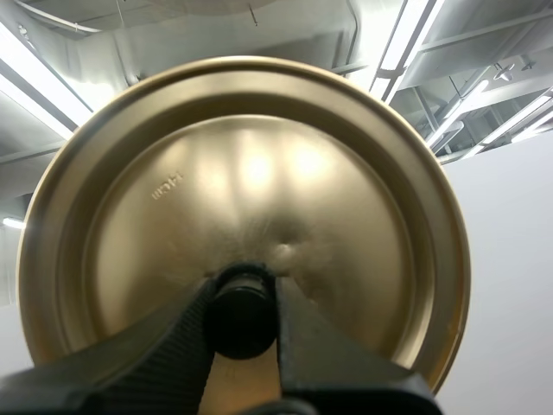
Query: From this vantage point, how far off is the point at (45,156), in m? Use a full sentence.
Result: The camera is separated from the point at (45,156) by 2.035 m.
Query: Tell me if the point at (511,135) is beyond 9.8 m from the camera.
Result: No.
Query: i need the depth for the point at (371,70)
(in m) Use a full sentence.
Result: Seen from the camera, the point at (371,70) lies at a depth of 2.270 m.
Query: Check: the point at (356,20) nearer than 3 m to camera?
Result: Yes.
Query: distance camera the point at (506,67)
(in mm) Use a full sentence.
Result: Relative to the camera, the point at (506,67) sits at a depth of 2850 mm.
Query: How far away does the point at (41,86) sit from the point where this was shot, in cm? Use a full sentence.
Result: The point at (41,86) lies at roughly 149.4 cm from the camera.
